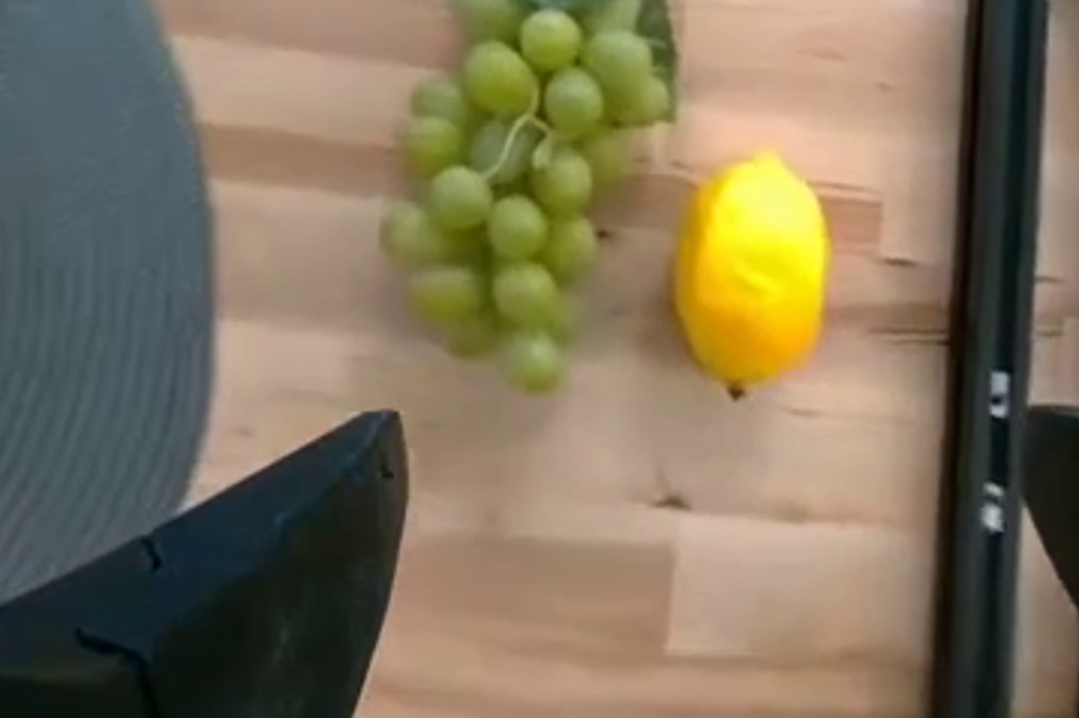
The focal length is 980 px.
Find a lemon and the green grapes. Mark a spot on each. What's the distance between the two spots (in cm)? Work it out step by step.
Lemon: pixel (752, 271), depth ≈ 28.0 cm
Green grapes: pixel (521, 175), depth ≈ 27.7 cm
Difference in the image plane ≈ 7.1 cm
Depth difference = 28.0 - 27.7 = 0.3 cm
Straight-line distance = √(difference in the image plane² + depth difference²) = √(7.1² + 0.3²) = 7.1 cm
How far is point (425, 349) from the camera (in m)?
0.309
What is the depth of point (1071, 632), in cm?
32.9
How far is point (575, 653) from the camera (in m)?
0.307
